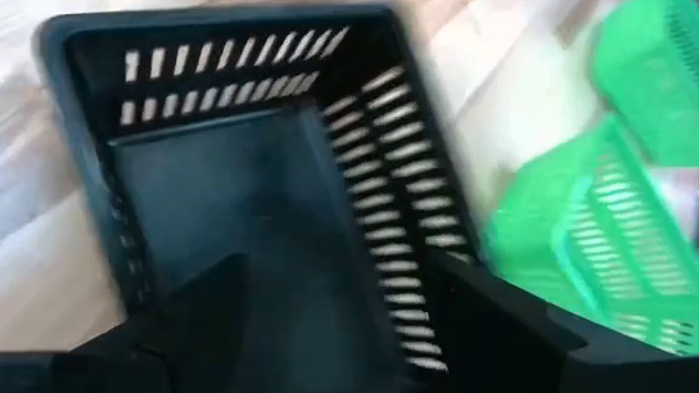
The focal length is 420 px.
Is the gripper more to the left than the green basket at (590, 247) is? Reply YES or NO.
YES
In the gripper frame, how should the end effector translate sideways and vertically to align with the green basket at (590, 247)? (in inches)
7.4 inches to the right, then 2.8 inches down
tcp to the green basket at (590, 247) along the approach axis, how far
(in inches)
6.1 inches
